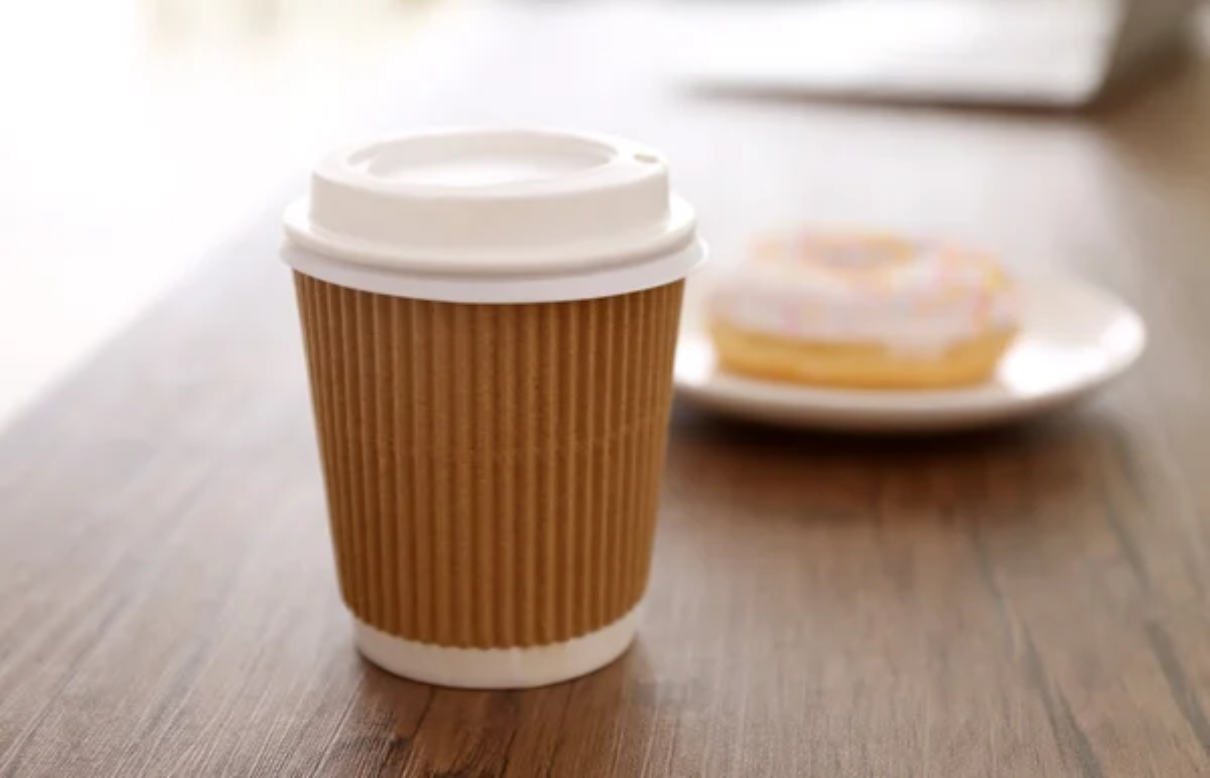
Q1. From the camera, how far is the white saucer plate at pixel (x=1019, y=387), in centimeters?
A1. 66.4 cm.

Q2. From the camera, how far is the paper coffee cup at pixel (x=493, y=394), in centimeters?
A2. 49.2 cm.

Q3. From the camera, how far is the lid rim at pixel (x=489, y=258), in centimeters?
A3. 47.7 cm.

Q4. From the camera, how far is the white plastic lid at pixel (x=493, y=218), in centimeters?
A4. 47.8 cm.

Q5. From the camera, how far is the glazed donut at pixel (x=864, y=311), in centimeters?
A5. 66.3 cm.

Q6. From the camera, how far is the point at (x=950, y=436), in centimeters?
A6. 67.2 cm.

